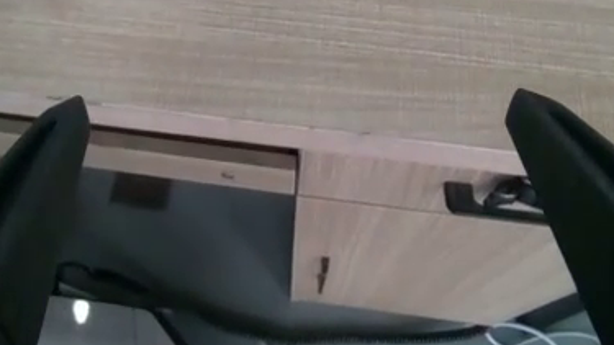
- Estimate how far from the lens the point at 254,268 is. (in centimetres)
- Approximately 99.7 cm.
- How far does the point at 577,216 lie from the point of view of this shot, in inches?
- Approximately 4.1 in.
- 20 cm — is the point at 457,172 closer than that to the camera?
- No.
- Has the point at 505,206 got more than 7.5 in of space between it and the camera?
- Yes.
